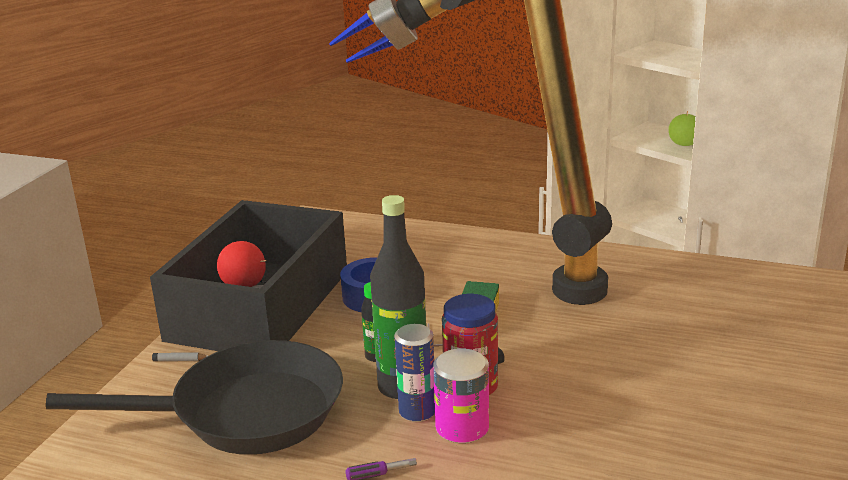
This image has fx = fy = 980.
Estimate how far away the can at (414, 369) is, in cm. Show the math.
Real size ≈ 13.9 cm
Endpoints: (414, 324), (415, 421)
Apparent size = √((415 − 414)² + (421 − 324)²) = 97 px
Distance from the camera = focal length × real size ÷ apparent size = 980 × 13.9 ÷ 97 = 140.4 cm
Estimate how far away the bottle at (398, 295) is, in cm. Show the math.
Real size ≈ 7.2 cm
Endpoints: (372, 298), (424, 294)
Apparent size = √((424 − 372)² + (298 − 294)²) = 52 px
Distance from the camera = focal length × real size ÷ apparent size = 980 × 7.2 ÷ 52 = 135.7 cm
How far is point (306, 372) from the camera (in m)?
1.48
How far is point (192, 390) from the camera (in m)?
1.43
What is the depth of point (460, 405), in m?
1.30
